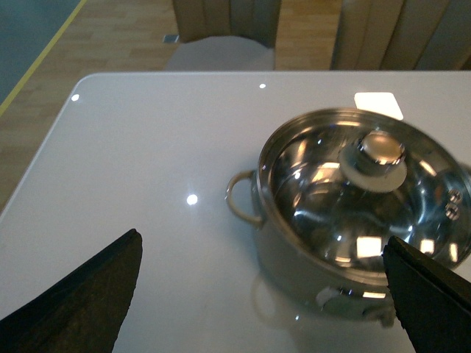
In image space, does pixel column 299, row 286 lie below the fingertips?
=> yes
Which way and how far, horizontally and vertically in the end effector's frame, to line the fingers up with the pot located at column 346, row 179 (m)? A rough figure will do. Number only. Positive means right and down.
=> [0.11, 0.08]
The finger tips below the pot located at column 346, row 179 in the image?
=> yes
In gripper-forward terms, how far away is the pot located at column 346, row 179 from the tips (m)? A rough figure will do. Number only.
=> 0.19
